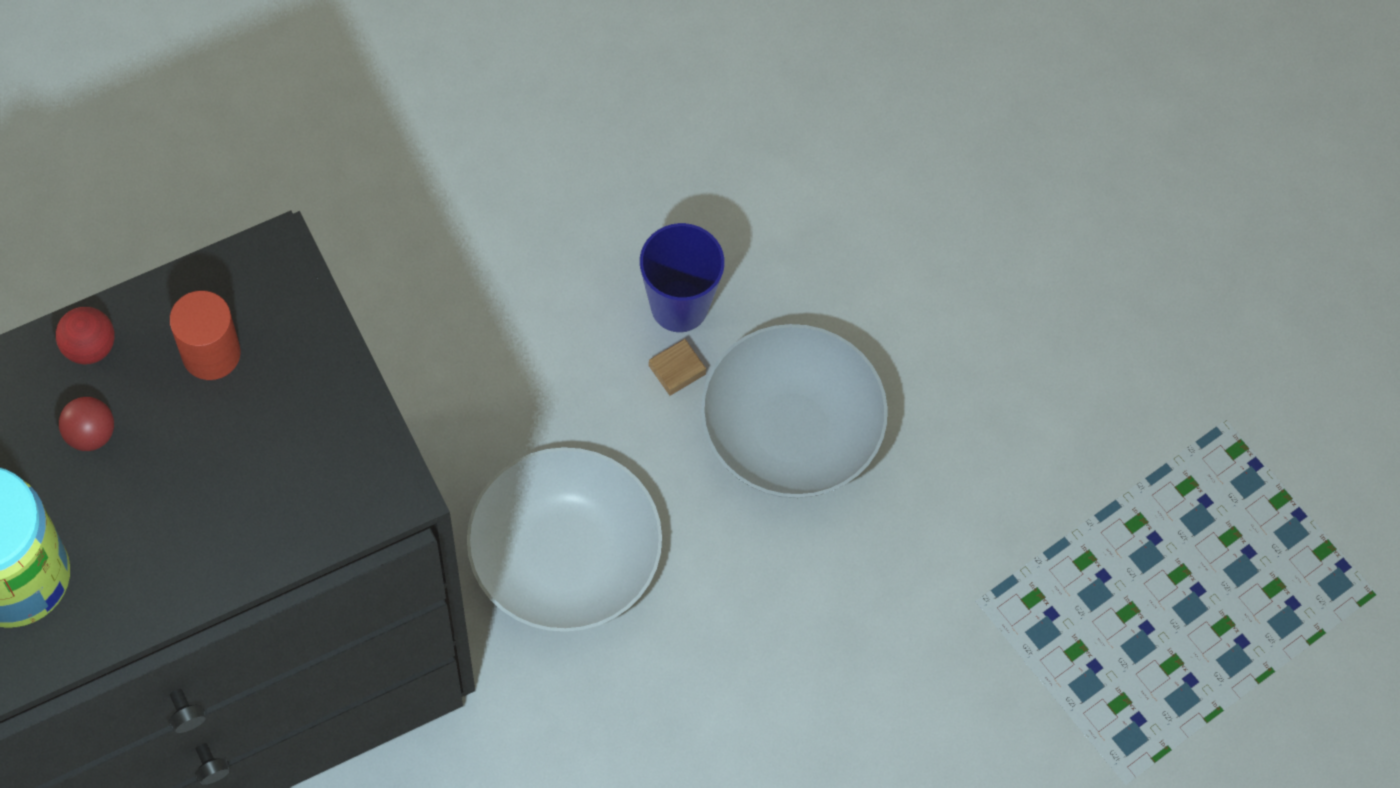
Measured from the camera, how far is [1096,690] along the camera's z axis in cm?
261.9

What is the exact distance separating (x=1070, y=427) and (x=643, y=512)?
0.41m

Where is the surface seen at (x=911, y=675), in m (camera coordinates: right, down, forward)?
(0.187, 0.249, 2.620)

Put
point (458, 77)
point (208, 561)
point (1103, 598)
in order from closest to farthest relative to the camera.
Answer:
point (208, 561)
point (1103, 598)
point (458, 77)

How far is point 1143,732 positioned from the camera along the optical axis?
2.61 metres

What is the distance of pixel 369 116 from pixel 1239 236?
0.83m

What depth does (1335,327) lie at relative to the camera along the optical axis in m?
2.76

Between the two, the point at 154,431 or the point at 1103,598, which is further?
the point at 1103,598

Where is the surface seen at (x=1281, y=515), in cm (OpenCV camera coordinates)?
(52.8, 11.0, 268.7)

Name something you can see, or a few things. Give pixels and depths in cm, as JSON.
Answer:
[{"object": "ball", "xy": [86, 424], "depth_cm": 215.4}, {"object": "bowl", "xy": [564, 539], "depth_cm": 265.4}]

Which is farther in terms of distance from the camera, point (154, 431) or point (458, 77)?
point (458, 77)

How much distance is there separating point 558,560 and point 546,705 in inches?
5.26

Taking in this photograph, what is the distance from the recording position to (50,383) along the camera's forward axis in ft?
7.24

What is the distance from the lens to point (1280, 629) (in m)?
2.65

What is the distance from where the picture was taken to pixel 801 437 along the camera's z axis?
269.8cm

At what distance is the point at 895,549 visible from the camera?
2.66 m

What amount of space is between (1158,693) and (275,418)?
87.1cm

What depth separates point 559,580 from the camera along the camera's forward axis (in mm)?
2639
